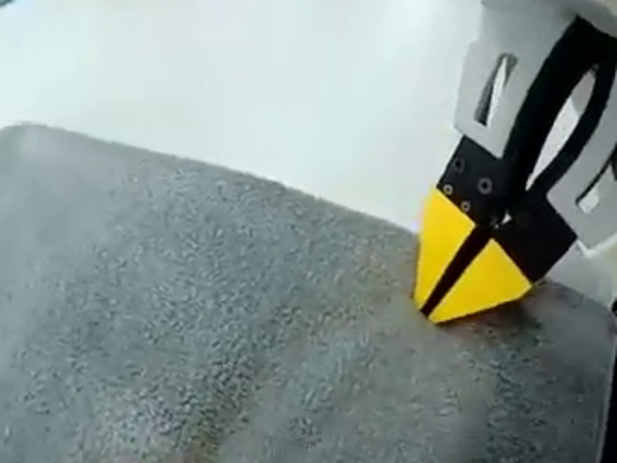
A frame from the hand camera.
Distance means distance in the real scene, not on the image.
Pixel [71, 361] and pixel [502, 190]: distance? A rough figure will do. Roughly 164 millimetres.
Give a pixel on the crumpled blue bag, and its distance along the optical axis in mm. There isn't a crumpled blue bag in this view.
Where in the image can you see the grey towel? [192, 320]
Need depth of pixel [329, 175] from the camera. A rough figure will do. Roughly 200 millimetres.
Point to the white table. [249, 39]
